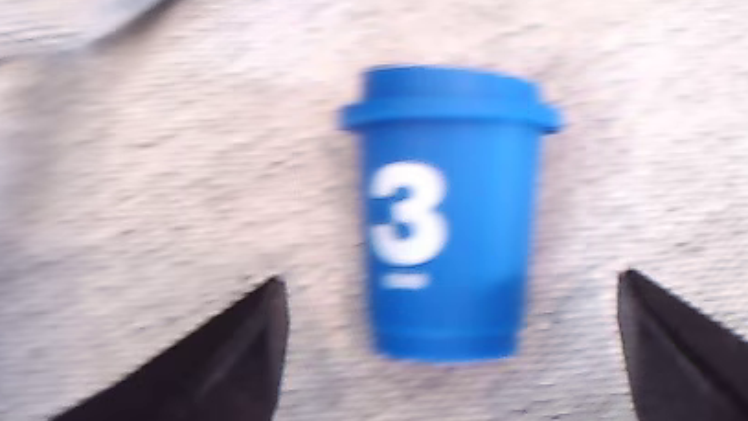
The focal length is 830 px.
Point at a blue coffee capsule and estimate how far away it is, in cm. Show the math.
Position in the image: (445, 212)
Edges: (452, 68), (452, 361)
Span in pixels = 361 - 68 = 293 px
True span ≈ 4.6 cm
Depth = focal length * true span / span in pixels = 830 * 4.6 / 293 = 13.0 cm
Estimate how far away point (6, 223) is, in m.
0.15
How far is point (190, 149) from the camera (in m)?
0.16
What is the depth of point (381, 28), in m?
0.17
